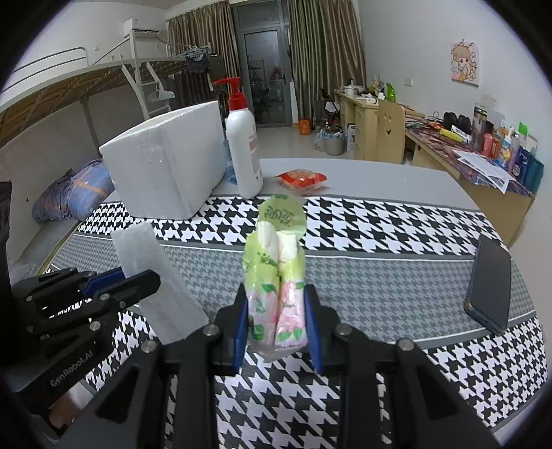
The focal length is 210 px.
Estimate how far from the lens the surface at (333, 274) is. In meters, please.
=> Its depth is about 0.222 meters.
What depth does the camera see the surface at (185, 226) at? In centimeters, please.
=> It's roughly 31.2 centimeters from the lens.
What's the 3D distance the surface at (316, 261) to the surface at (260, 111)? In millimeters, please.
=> My estimate is 3974 millimeters.
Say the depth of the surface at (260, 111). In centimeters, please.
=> I'd say 343.9 centimeters.
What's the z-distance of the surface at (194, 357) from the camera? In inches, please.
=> Approximately 2.4 inches.
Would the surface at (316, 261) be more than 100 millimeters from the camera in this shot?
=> yes
